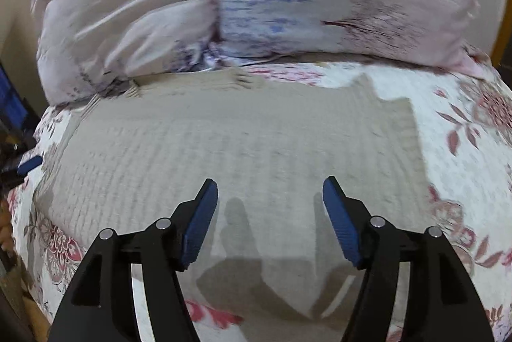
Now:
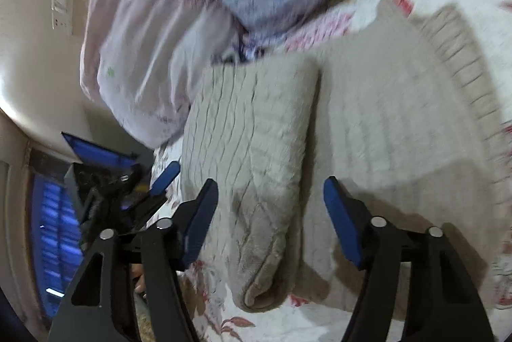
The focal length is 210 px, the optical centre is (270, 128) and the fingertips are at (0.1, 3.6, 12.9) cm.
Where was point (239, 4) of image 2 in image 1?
[237, 13]
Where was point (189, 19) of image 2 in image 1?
out of view
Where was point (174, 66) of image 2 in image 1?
[137, 27]
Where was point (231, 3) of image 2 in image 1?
[229, 8]
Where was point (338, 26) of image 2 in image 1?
[307, 77]
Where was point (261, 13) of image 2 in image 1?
[248, 31]
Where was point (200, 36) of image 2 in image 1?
[181, 16]
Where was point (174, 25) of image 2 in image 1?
out of view
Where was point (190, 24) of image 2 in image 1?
[181, 0]
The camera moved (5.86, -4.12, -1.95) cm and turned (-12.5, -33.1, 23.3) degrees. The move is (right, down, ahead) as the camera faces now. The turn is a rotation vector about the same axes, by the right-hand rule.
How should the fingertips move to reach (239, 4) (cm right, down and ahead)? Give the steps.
Same point in image 1: (237, 13)
Lens distortion: too large to triangulate
Depth by eye ≈ 23.2 cm
Right of the camera ≈ -4.0 cm
Down from the camera ≈ -15.8 cm
From the fingertips = (right, down, depth) - fingertips = (-4.0, -15.8, 23.2) - (0.1, 3.6, 12.9) = (-4.1, -19.4, 10.3) cm
Is that point where the fingertips would close? no
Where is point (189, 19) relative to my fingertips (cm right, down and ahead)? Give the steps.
Same point in image 1: out of view, so can't triangulate
Depth by eye ≈ 26.0 cm
Right of the camera ≈ -11.9 cm
Down from the camera ≈ -15.9 cm
From the fingertips = (right, down, depth) - fingertips = (-11.9, -15.9, 26.0) - (0.1, 3.6, 12.9) = (-12.0, -19.5, 13.1) cm
Is that point where the fingertips would close? no
